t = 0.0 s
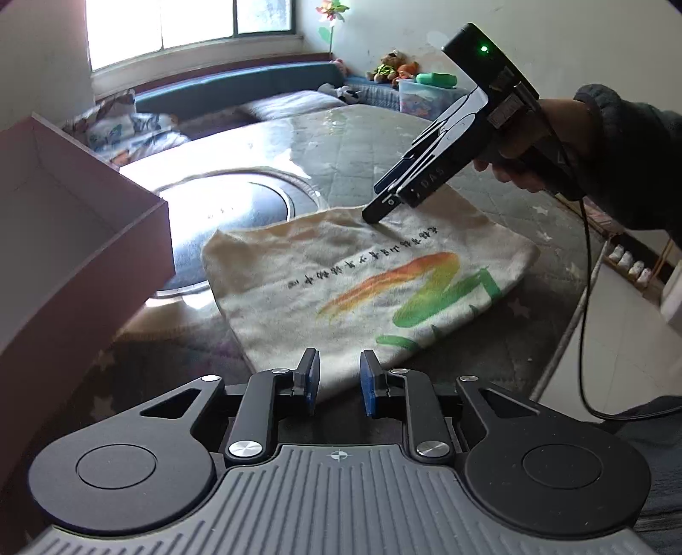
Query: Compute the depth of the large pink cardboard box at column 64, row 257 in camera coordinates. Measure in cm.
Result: 22.3 centimeters
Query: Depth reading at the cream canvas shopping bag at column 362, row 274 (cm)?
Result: 23.0 centimeters
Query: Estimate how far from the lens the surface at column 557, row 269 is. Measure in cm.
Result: 26.6 centimeters
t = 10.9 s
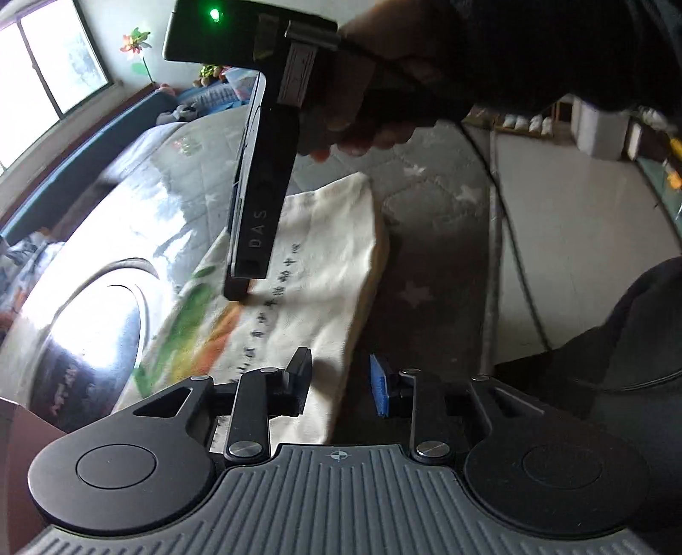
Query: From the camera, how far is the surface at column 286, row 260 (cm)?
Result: 21.9 centimeters
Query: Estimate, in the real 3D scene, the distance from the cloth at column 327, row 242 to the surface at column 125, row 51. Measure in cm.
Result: 295.3 centimeters
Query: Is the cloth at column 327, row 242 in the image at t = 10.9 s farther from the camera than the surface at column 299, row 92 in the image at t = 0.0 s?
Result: no
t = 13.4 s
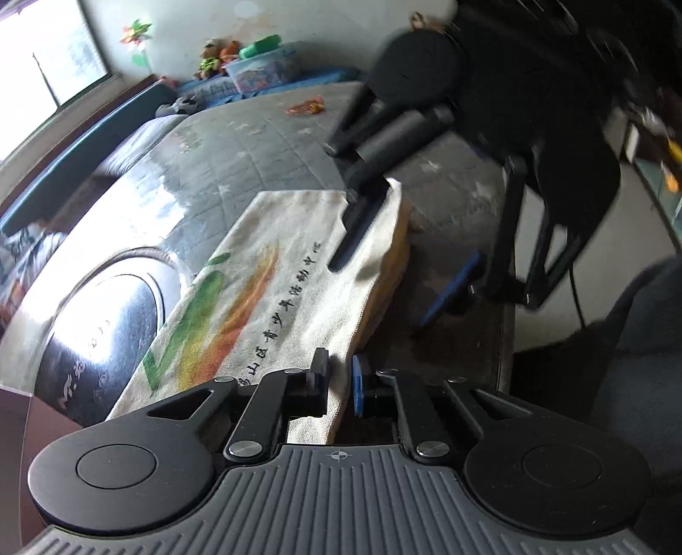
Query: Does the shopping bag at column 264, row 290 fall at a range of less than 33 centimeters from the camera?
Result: yes
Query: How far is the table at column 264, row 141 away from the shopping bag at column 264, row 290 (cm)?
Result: 27.6 centimeters
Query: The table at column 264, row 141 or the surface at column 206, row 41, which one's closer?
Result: the table at column 264, row 141
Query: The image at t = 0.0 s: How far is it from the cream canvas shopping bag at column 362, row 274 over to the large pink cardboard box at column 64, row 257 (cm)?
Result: 28.3 centimeters
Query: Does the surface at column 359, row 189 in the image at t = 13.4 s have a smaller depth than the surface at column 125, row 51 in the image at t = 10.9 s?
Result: yes
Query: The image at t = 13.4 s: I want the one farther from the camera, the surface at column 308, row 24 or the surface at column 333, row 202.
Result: the surface at column 308, row 24
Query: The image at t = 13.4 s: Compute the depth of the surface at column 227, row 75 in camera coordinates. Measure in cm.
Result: 175.2 centimeters
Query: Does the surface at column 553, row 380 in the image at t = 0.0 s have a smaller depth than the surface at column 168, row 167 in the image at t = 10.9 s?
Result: yes
